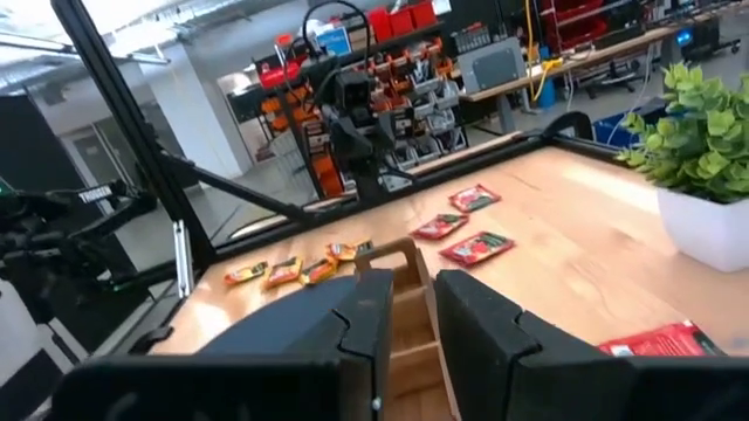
Find the left/right offset of the red sachet at 487,244 relative to the tips of the gripper. (in centimetres) -> right 12.5 centimetres
how much further does the gripper need to advance to be level with the red sachet at 487,244
(in centimetres) -> ~33.4 centimetres
